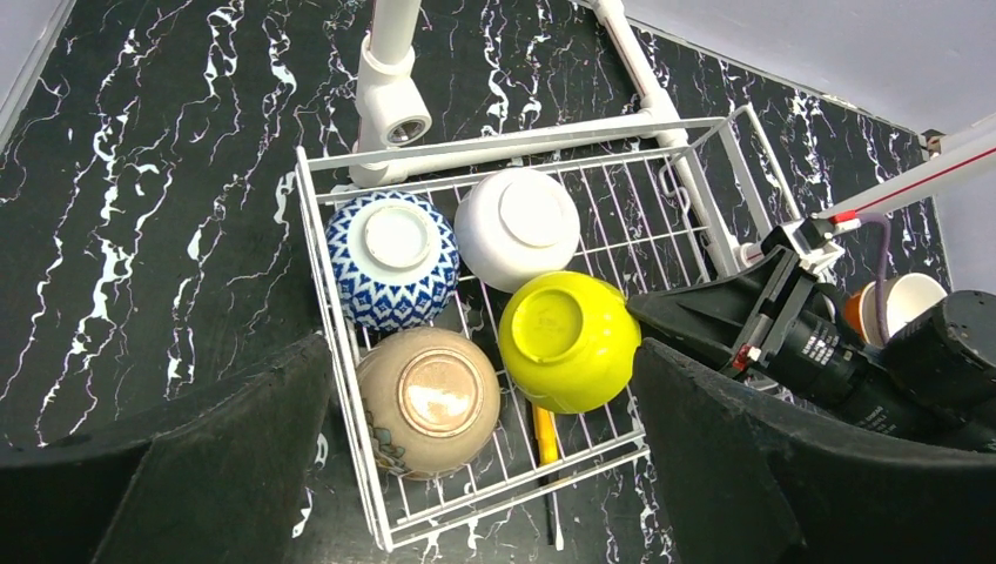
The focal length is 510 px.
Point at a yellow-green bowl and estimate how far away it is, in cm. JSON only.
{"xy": [570, 341], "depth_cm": 35.8}
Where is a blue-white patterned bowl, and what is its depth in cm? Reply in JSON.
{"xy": [391, 259], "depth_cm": 36.1}
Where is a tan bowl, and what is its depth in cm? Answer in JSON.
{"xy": [429, 400], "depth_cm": 33.5}
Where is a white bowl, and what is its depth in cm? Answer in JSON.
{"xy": [518, 228], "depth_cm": 40.5}
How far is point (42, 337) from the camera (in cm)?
36.4
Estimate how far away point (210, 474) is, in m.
0.09
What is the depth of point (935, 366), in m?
0.29
